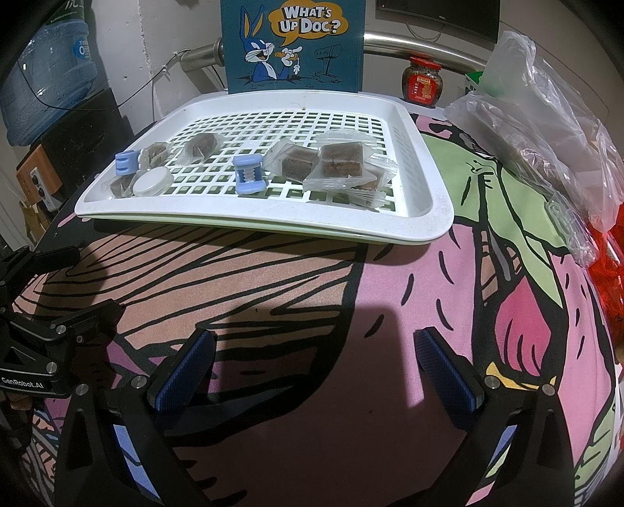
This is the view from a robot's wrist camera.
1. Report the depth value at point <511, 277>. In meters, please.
approx. 0.127 m
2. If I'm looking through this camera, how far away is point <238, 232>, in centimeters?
approx. 15.6 cm
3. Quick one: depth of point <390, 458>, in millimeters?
approx. 76 mm
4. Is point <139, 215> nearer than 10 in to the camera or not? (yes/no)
yes
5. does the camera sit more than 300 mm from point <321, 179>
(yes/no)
no
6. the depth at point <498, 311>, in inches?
approx. 4.5 in
